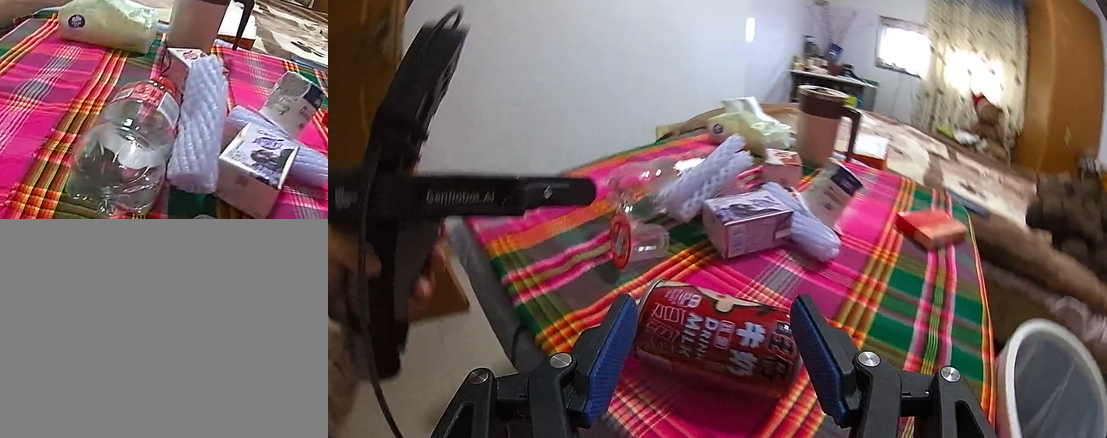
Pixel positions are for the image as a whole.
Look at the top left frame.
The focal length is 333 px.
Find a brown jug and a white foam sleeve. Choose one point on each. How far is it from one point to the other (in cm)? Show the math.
Brown jug: at (199, 7), depth: about 43.7 cm
White foam sleeve: at (199, 125), depth: about 22.0 cm
Gap across the image: about 18.5 cm
Depth gap = 43.7 - 22.0 = 21.7 cm
Total distance = sqrt(gap across the image^2 + depth gap^2) = sqrt(18.5^2 + 21.7^2) = 28.5 cm
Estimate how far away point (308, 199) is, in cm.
26.9
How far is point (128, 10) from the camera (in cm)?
42.9
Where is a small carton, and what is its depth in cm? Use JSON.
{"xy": [258, 166], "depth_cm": 22.9}
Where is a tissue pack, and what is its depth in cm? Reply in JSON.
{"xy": [110, 18], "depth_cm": 41.8}
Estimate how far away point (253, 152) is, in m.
0.242
